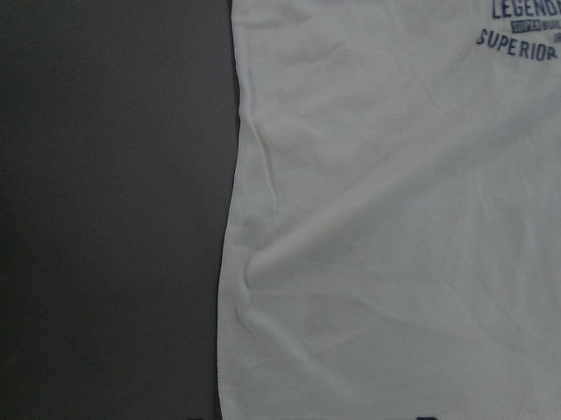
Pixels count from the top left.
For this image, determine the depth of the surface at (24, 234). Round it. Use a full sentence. In camera coordinates, the surface at (24, 234) has a depth of 8in.
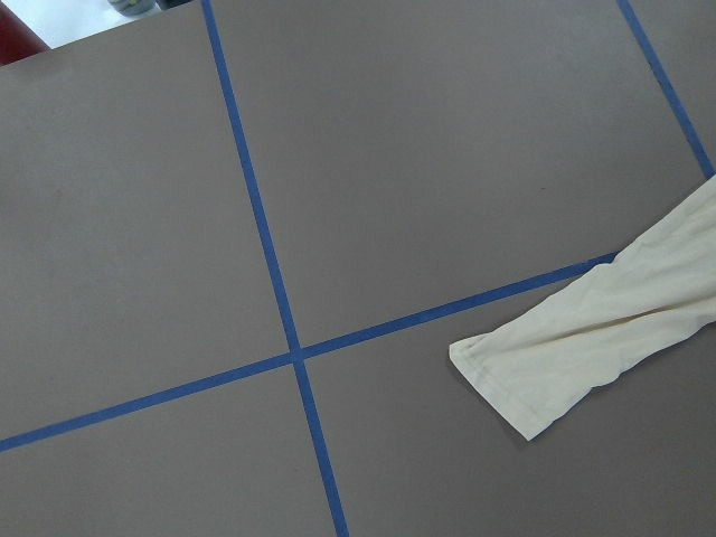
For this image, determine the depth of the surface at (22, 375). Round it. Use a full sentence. In camera coordinates, the surface at (22, 375) has a depth of 19in.
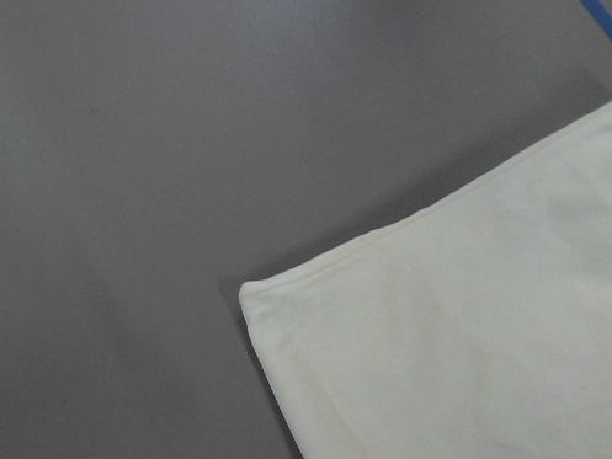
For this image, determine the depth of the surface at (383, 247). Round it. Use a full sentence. In camera coordinates, the surface at (383, 247) has a depth of 11in.
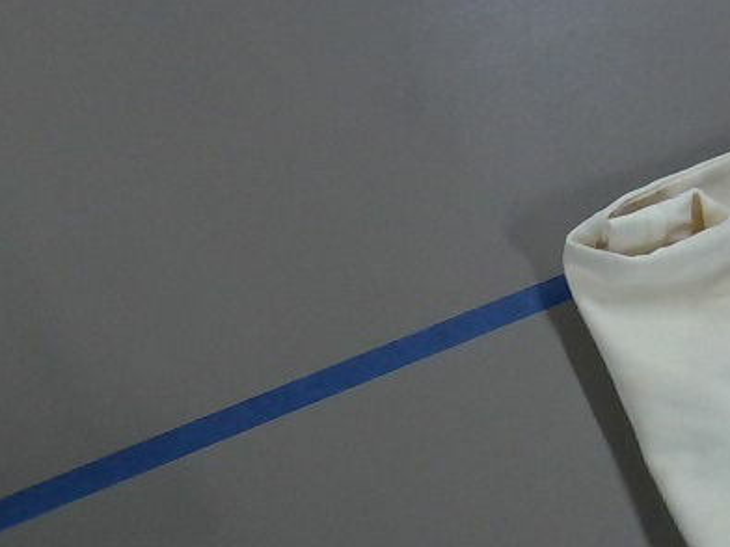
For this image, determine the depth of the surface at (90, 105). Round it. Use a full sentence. In camera coordinates, the surface at (90, 105) has a depth of 13in.
